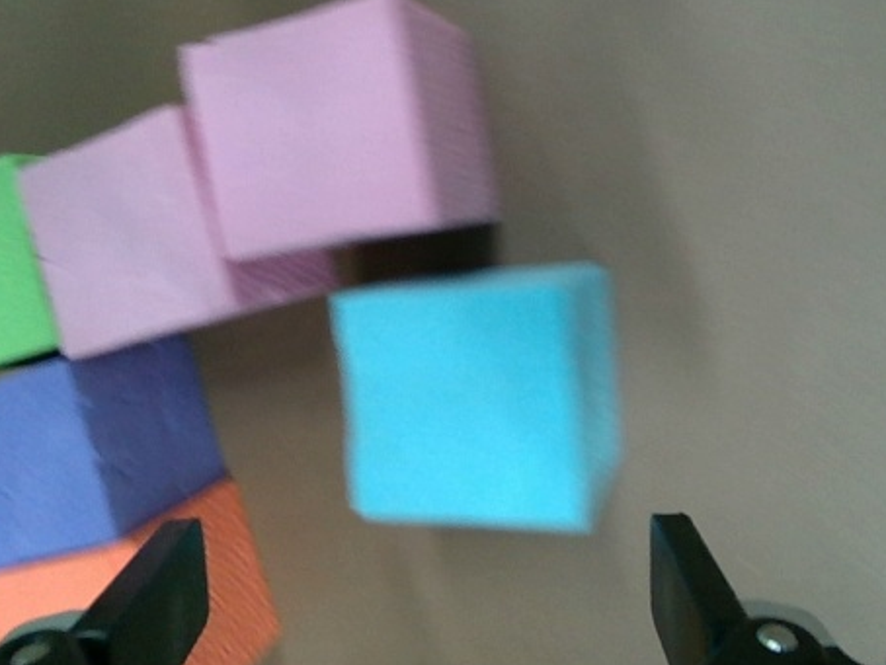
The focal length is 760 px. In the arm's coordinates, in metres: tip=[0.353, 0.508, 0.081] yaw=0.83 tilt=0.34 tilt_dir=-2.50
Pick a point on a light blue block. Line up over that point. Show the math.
Light blue block: at (475, 398)
Where the gripper would land: (470, 483)
Gap right in the image ~ 0.002 m
Gap up in the image ~ 0.022 m
Image right, in the arm's axes = (cos(yaw), sin(yaw)) = (cos(0.83), sin(0.83)) = (0.675, 0.738)
Image up, in the arm's axes = (-sin(yaw), cos(yaw)) = (-0.738, 0.675)
Move = gap right * image right + gap up * image up = 0.002 * (0.675, 0.738) + 0.022 * (-0.738, 0.675) = (-0.015, 0.016) m
Target = tip + move = (0.353, 0.508) + (-0.015, 0.016) = (0.338, 0.524) m
Distance to move = sqrt((-0.015)**2 + 0.016**2) = 0.022 m
Lined up already (within 0.02 m)? 0.022 >= 0.02, so no
